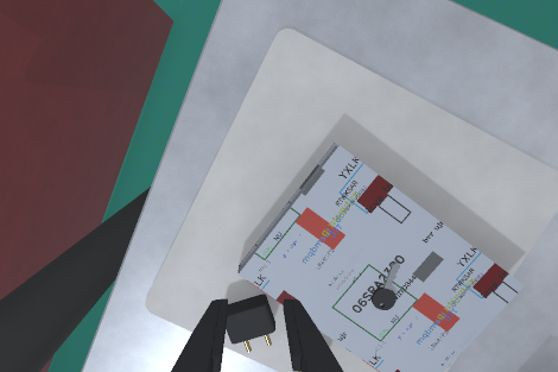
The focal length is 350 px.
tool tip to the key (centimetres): 21.0
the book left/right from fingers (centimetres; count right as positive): +8.4
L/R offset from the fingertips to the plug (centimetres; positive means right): -0.3
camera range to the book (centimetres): 28.9
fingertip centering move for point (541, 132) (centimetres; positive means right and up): [+23.6, +4.7]
